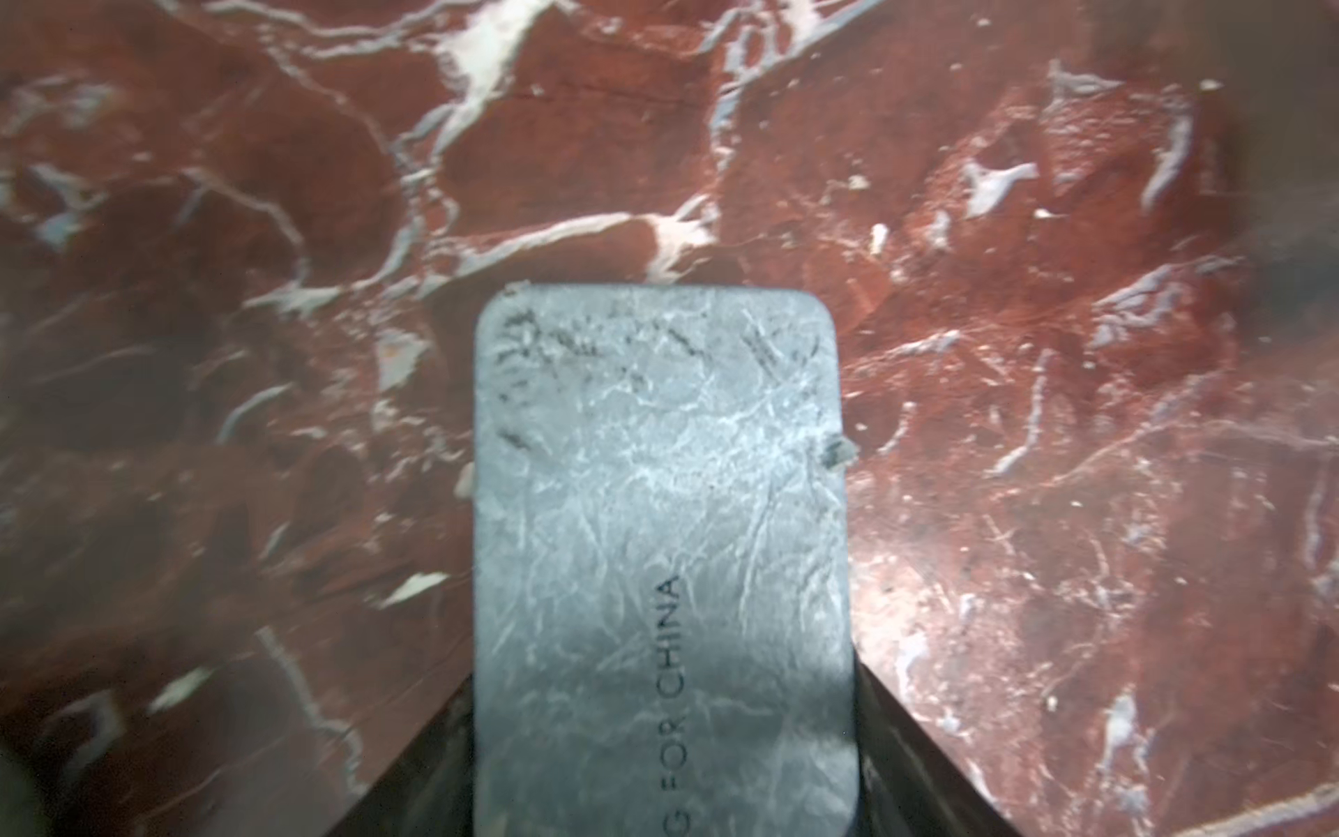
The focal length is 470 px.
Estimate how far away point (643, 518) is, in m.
0.076
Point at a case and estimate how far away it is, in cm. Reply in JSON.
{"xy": [660, 507], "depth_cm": 7.6}
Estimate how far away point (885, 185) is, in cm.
13.0
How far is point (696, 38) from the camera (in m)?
0.126
